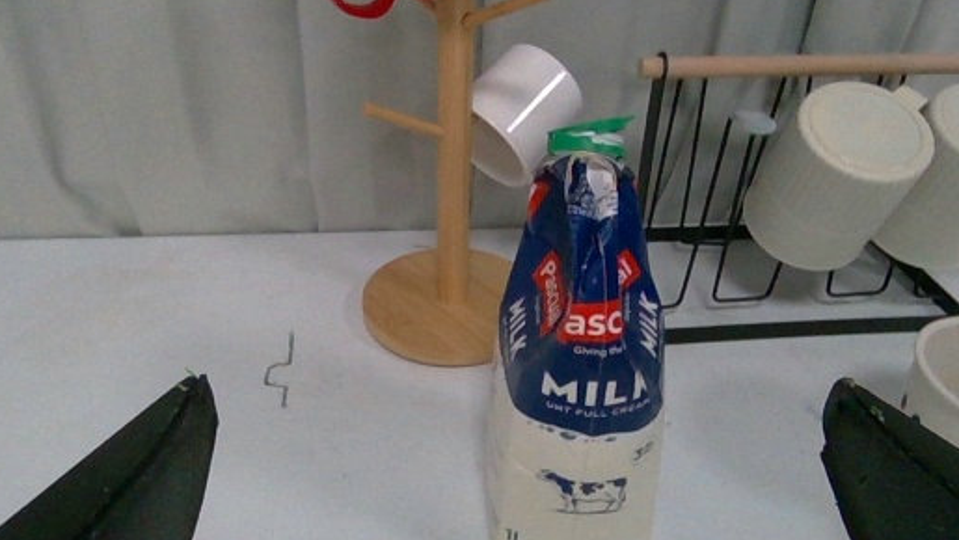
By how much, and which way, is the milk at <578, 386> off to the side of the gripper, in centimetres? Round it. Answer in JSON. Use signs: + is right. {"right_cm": 4}
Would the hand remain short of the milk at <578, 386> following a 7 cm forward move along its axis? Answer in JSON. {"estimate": true}
